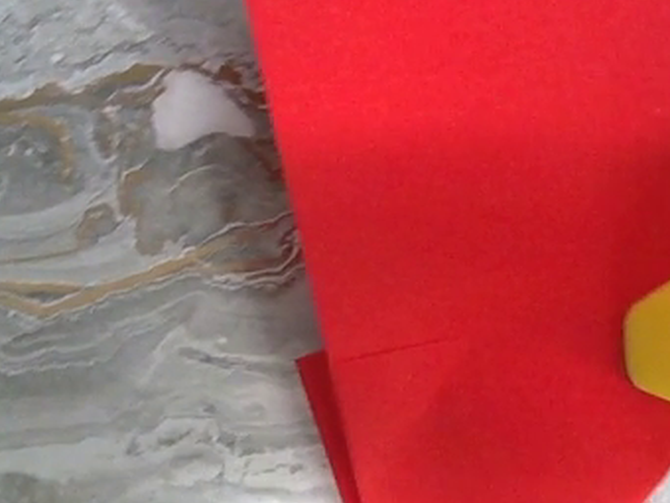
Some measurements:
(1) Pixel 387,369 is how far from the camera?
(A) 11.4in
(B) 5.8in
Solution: B
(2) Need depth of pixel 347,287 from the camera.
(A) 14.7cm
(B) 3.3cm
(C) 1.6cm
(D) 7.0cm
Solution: A
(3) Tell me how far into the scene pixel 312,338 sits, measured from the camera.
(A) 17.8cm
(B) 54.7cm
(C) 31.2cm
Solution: A
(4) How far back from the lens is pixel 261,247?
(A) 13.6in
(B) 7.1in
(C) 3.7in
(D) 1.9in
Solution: B
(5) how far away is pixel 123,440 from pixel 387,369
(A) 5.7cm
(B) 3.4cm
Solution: A
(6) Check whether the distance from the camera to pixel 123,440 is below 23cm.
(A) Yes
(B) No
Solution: A
